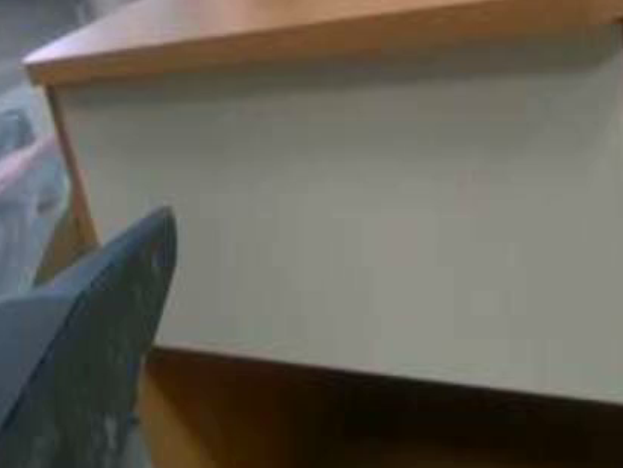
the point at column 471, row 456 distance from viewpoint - 68.6 centimetres
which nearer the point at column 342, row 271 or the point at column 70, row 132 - the point at column 342, row 271
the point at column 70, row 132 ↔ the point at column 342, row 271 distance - 19.6 centimetres
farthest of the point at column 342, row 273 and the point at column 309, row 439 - the point at column 309, row 439
